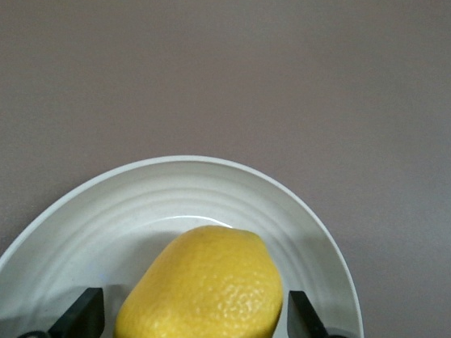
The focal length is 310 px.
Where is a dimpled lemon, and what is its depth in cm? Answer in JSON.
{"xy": [201, 306], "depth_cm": 11.6}
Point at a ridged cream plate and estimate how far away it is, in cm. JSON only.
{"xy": [198, 192], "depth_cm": 17.2}
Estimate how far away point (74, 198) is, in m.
0.137
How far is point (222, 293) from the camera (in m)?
0.118
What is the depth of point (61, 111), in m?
0.166
